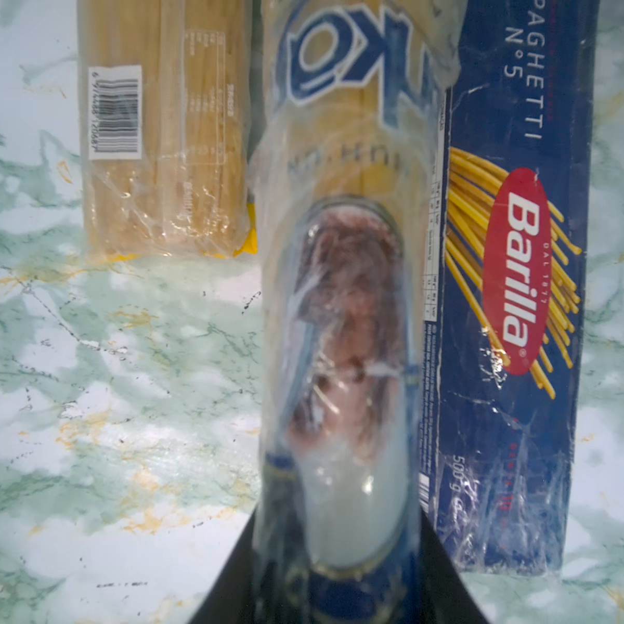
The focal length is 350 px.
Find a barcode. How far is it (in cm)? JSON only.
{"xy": [114, 85], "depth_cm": 15.1}
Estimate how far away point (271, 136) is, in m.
0.070
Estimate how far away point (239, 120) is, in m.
0.154
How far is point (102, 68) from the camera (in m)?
0.151
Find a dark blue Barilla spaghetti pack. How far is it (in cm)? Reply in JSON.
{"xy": [509, 202], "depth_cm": 15.0}
